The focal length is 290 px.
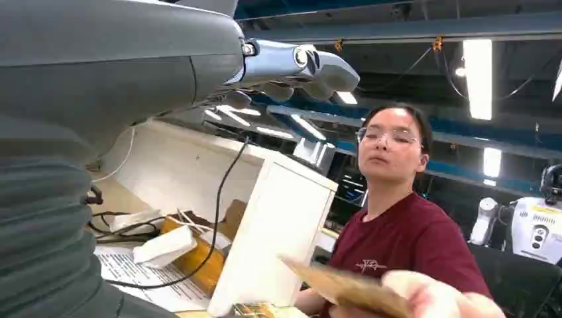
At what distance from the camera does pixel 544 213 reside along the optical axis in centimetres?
141.6

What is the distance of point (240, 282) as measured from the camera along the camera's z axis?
0.403 meters

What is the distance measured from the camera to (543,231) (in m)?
1.391

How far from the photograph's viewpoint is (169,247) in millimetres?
452

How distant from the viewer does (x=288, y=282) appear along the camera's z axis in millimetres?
485

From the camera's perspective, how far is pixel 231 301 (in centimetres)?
39.5

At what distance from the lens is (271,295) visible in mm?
457
